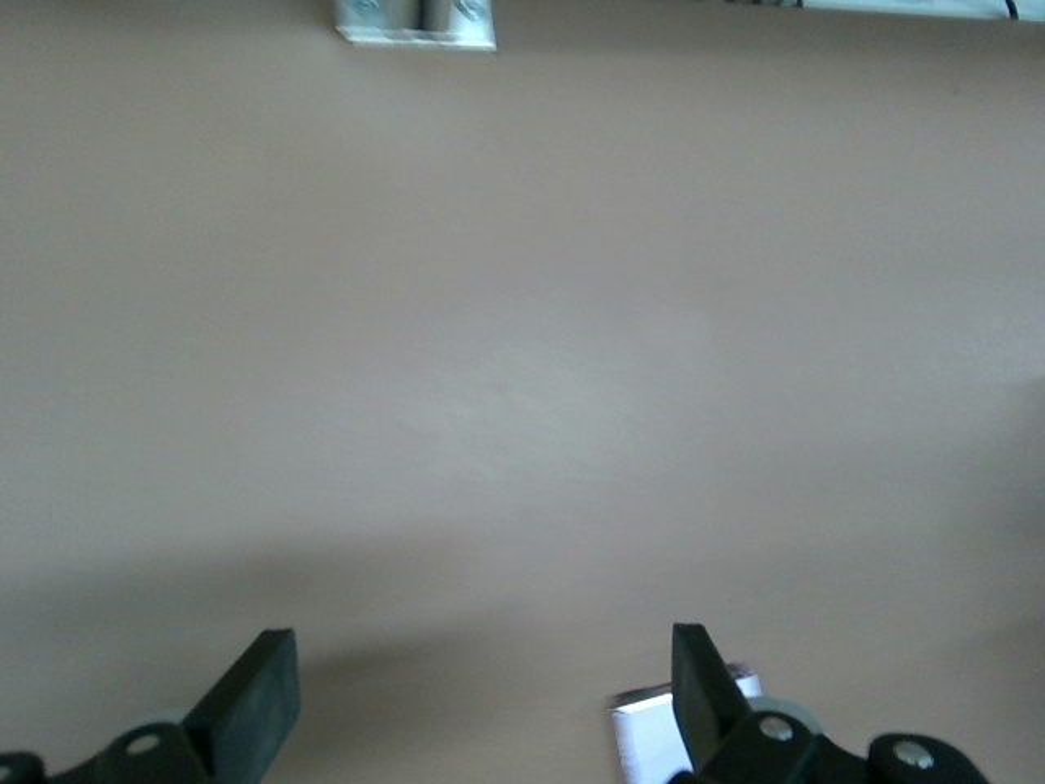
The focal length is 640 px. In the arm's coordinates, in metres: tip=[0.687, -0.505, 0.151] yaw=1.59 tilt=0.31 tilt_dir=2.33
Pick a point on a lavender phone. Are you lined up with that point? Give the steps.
Lavender phone: at (640, 737)
Where the gripper would land: (436, 560)
Offset right in the picture: about 0.105 m
Offset up in the picture: about -0.096 m
Picture right, in the arm's axes = (cos(yaw), sin(yaw)) = (cos(1.59), sin(1.59)) = (-0.019, 1.000)
Picture up, in the arm's axes = (-sin(yaw), cos(yaw)) = (-1.000, -0.019)
Move = offset right * picture right + offset up * picture up = 0.105 * (-0.019, 1.000) + (-0.096) * (-1.000, -0.019) = (0.094, 0.107) m
Goal = tip + move = (0.687, -0.505) + (0.094, 0.107) = (0.781, -0.398) m
Length of the move = sqrt(0.094^2 + 0.107^2) = 0.142 m
Lined up (within 0.02 m)? 0.142 >= 0.02, so no
